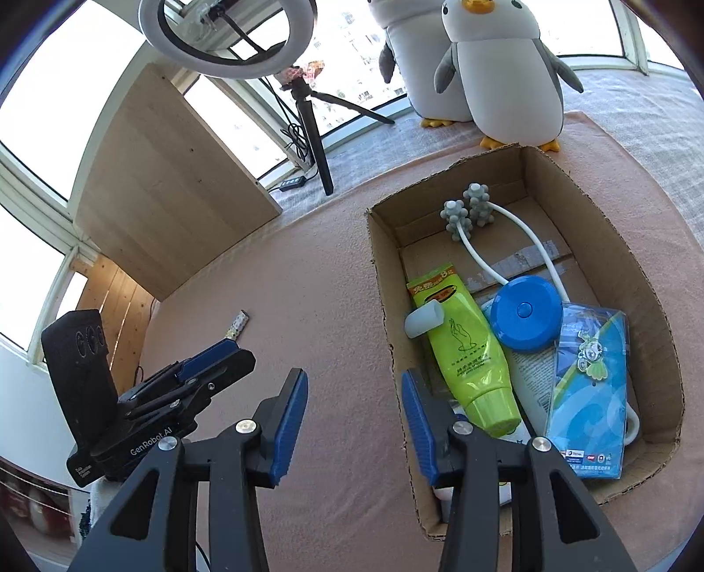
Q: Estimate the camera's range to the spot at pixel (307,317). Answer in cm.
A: Somewhere near 31 cm.
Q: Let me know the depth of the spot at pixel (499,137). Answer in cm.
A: About 24 cm.
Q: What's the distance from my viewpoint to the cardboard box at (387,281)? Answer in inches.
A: Somewhere near 8 in.
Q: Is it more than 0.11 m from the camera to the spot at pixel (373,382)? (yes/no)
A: yes
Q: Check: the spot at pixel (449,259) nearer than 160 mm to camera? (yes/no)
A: no
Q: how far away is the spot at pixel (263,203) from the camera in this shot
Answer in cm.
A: It's roughly 45 cm from the lens.
